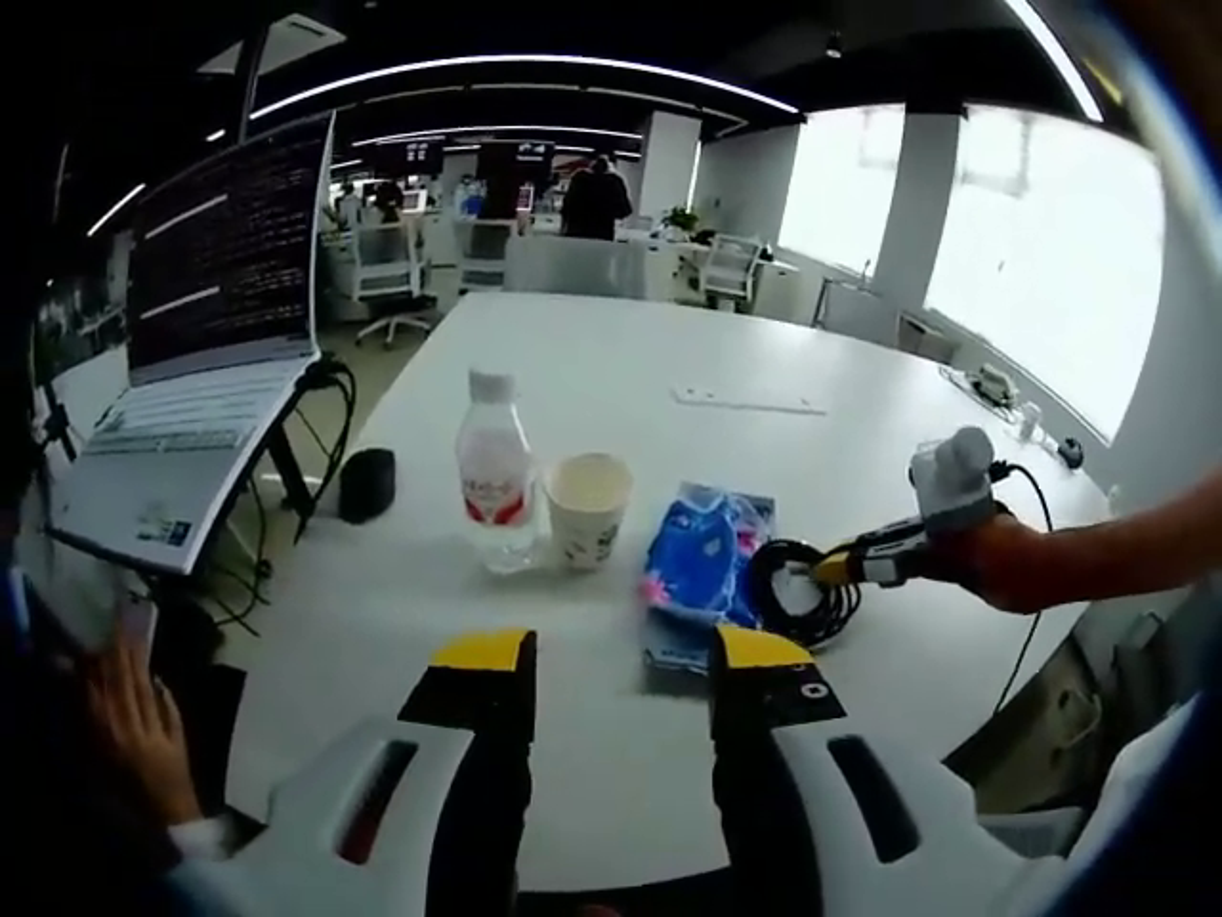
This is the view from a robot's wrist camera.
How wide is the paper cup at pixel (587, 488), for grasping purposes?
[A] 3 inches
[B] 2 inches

[B]

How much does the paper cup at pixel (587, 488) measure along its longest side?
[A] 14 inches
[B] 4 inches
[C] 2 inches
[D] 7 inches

[B]

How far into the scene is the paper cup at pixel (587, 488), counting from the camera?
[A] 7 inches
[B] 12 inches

[B]

